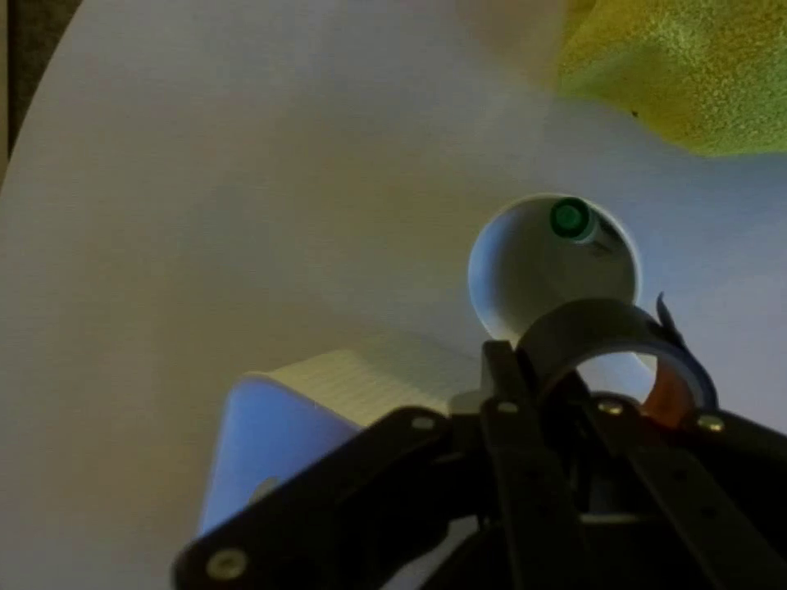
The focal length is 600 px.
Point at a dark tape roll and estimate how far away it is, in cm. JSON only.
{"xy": [589, 329], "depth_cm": 15.2}
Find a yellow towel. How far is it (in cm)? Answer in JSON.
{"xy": [750, 76], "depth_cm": 27.0}
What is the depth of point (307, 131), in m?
0.455
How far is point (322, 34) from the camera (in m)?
0.436
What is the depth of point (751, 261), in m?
0.340
